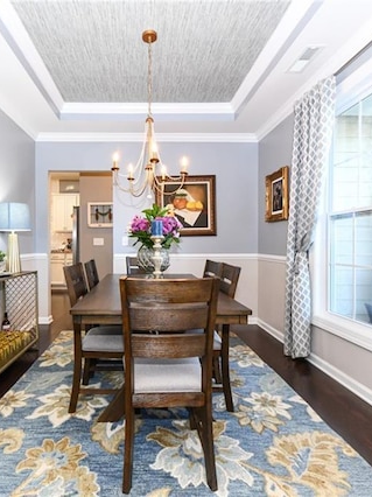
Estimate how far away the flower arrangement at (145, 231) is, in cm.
228.3
